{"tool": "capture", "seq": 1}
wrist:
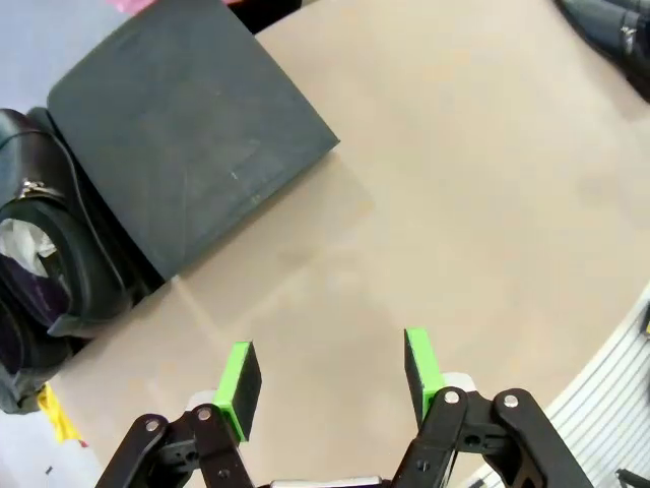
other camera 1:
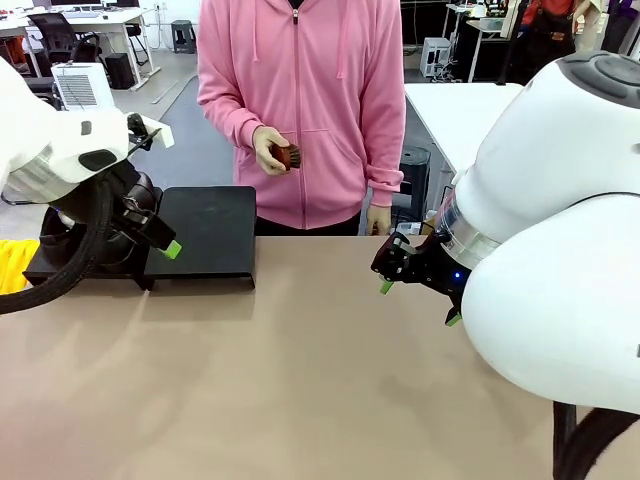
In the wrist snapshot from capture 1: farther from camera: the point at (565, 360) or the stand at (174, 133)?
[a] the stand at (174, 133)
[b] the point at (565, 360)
[b]

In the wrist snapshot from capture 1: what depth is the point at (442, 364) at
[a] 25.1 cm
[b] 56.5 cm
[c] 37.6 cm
[c]

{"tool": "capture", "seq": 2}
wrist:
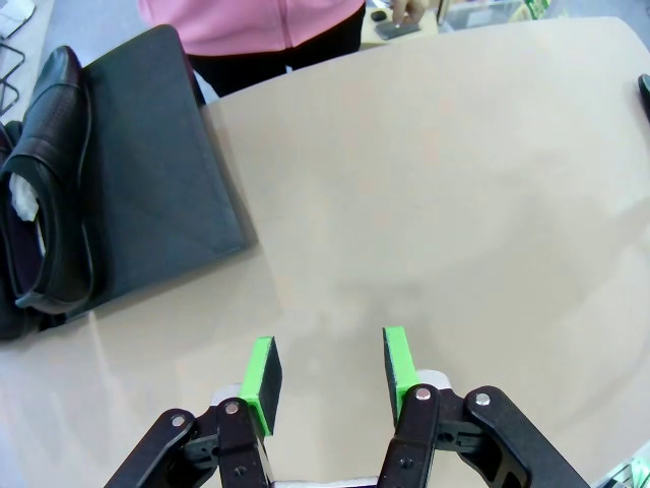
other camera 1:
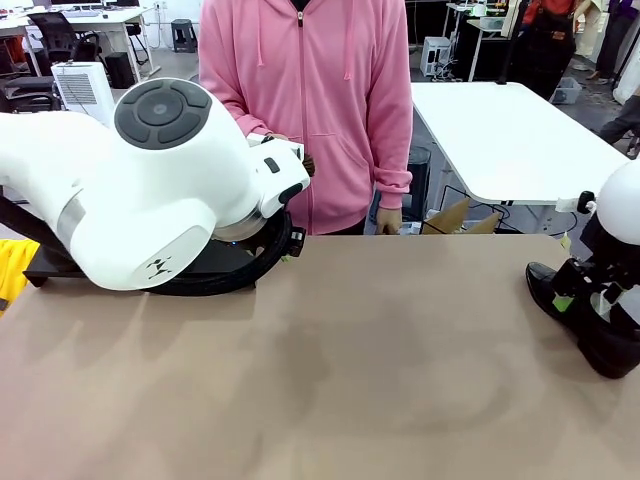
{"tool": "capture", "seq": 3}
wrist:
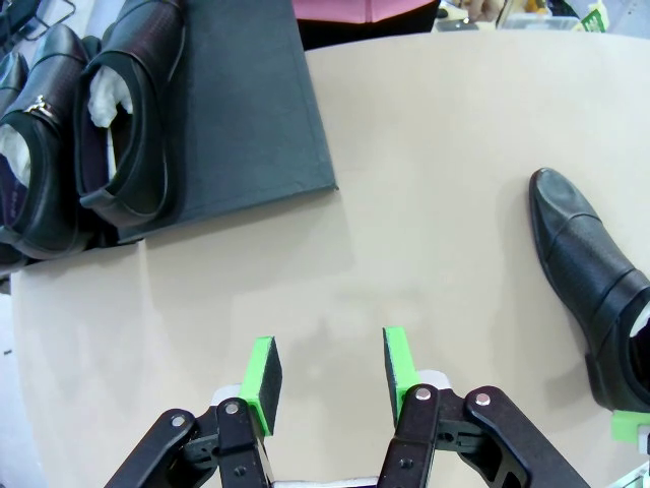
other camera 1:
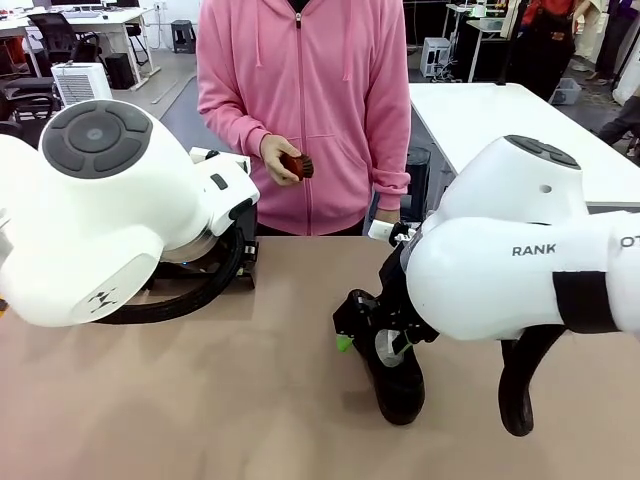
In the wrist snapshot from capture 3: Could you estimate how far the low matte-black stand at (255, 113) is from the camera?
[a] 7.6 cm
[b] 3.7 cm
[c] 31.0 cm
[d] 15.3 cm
[c]

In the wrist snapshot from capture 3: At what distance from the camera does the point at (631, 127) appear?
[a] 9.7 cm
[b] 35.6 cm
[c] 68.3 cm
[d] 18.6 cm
[b]

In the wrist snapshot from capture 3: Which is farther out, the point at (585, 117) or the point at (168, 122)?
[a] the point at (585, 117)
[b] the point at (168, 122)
[a]

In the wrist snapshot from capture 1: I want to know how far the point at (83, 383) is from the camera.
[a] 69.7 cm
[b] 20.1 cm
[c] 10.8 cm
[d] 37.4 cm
[d]

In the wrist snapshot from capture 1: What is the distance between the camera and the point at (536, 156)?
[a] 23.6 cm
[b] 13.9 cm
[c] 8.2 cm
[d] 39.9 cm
[d]

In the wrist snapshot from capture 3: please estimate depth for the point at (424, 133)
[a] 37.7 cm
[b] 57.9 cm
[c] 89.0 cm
[a]

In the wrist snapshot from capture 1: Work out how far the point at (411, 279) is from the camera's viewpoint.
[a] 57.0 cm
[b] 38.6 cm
[b]

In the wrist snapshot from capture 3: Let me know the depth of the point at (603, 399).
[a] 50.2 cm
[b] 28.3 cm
[b]

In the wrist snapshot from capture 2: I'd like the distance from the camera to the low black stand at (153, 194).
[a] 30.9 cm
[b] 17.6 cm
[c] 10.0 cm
[a]

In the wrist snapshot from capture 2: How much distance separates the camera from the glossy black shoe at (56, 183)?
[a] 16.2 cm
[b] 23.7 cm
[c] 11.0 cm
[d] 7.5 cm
[b]

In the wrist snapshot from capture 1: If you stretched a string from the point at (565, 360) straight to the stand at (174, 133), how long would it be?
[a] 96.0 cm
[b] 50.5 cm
[b]

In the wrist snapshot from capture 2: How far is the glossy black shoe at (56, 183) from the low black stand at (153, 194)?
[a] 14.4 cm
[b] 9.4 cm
[b]

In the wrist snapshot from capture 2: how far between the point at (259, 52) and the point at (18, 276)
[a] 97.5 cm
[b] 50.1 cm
[b]

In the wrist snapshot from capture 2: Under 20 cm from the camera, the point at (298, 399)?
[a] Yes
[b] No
[b]

